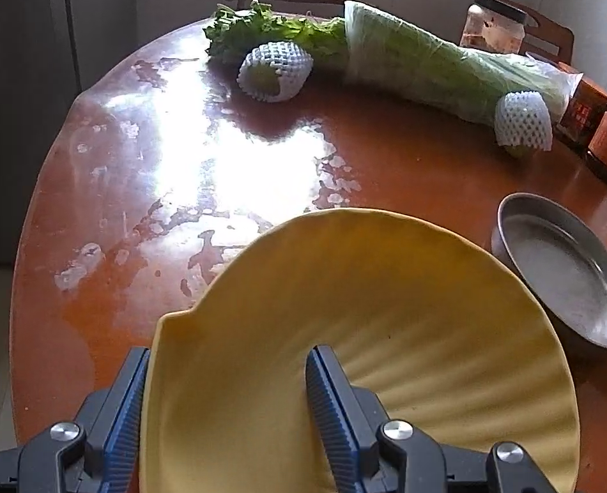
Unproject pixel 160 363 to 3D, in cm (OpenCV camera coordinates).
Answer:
(-3.9, 3.3, 10.1)

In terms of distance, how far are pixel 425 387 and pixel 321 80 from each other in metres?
0.329

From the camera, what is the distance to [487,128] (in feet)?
1.299

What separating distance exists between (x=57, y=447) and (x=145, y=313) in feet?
0.354

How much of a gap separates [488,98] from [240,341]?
365 mm

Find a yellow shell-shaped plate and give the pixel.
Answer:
[397, 351]

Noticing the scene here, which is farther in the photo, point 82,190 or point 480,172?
point 480,172

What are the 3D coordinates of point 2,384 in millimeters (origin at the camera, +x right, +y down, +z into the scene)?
(-761, 365, 748)

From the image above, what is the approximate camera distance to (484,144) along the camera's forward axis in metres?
0.364

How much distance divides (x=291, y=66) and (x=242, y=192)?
0.453 ft

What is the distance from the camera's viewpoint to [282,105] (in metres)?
0.330

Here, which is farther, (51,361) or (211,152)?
(211,152)

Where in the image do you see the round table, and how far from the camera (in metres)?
(122, 204), 0.212 metres

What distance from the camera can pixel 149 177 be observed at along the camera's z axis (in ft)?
0.764

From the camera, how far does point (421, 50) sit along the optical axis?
33.4cm

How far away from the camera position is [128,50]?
40.26 inches

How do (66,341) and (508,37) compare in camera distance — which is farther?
(508,37)

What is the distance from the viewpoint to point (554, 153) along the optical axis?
408 mm

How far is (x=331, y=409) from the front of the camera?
0.094 m
